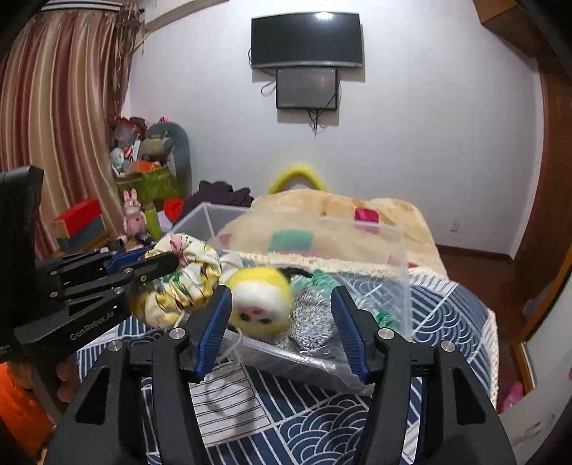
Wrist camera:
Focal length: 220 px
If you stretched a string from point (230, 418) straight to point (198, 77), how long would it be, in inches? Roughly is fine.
Approximately 76 in.
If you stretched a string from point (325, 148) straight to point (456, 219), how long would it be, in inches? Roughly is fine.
Approximately 47 in.
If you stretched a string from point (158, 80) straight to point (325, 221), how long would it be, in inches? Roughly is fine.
Approximately 82 in.
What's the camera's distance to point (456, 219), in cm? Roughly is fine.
Approximately 135 cm.
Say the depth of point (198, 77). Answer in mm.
Approximately 1307 mm.
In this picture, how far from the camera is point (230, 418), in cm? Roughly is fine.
Approximately 14 cm.
